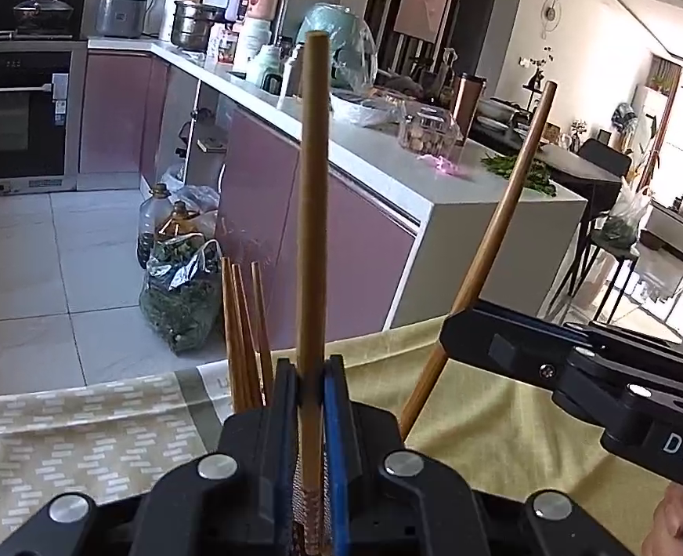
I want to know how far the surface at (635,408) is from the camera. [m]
Estimated at 0.111 m.
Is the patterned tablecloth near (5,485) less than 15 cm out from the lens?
No
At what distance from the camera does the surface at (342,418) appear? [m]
The depth is 0.097 m.
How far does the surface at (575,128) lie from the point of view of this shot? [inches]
Roughly 198.4 in.
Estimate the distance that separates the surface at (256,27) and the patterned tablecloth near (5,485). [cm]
Close to 178.4 cm.
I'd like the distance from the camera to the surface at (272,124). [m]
Around 1.196 m.
